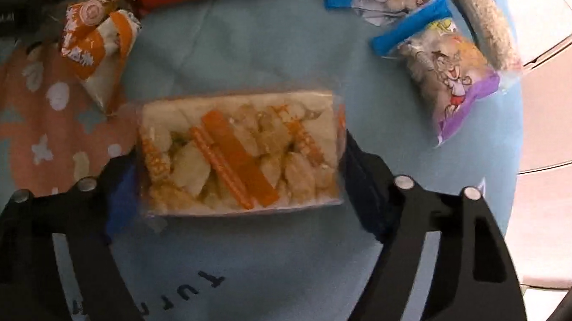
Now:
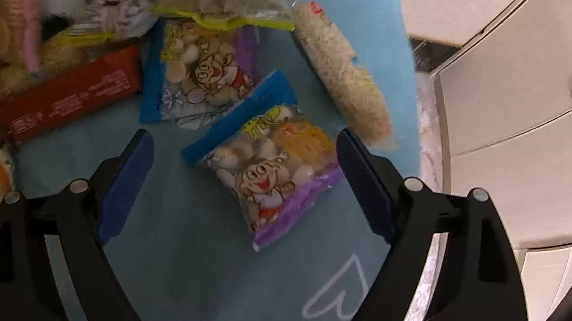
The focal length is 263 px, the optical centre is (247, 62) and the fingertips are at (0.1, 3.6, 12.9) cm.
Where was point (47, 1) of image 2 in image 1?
out of view
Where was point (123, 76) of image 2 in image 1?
out of view
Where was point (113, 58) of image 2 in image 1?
out of view
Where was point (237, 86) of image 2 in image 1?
out of view
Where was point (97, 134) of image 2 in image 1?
[263, 13]
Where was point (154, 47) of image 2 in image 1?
out of view
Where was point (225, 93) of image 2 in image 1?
out of view
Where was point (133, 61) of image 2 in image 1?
out of view
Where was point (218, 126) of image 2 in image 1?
[404, 23]
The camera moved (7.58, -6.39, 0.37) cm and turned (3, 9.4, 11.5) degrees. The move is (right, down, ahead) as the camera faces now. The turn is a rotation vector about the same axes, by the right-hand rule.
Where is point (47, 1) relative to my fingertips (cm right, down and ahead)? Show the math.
In image 1: out of view, so can't triangulate
Estimated depth ≈ 13.8 cm
Right of the camera ≈ -13.6 cm
Down from the camera ≈ -4.2 cm
From the fingertips = (right, down, depth) − fingertips = (-13.6, -4.2, 13.8) − (0.1, 3.6, 12.9) = (-13.7, -7.8, 0.9) cm
Between the fingers? no
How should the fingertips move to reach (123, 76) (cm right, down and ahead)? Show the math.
In image 1: out of view, so can't triangulate
Estimated depth ≈ 14.0 cm
Right of the camera ≈ -7.2 cm
Down from the camera ≈ 0.8 cm
From the fingertips = (right, down, depth) − fingertips = (-7.2, 0.8, 14.0) − (0.1, 3.6, 12.9) = (-7.3, -2.8, 1.1) cm
Between the fingers? no
